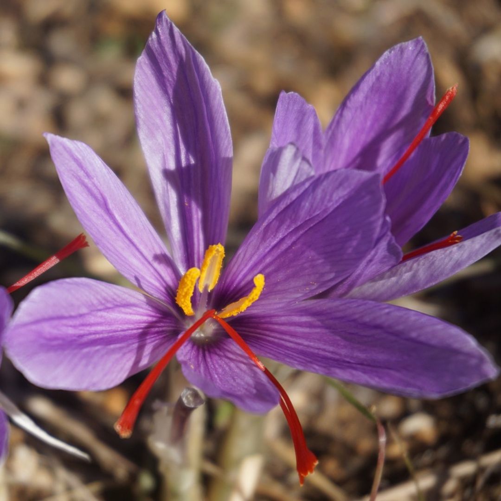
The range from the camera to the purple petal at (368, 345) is 13.4 cm.
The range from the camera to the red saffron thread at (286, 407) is 14.2 cm.
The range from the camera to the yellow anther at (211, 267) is 15.1 cm.
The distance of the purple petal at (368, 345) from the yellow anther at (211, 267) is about 3.0 cm.
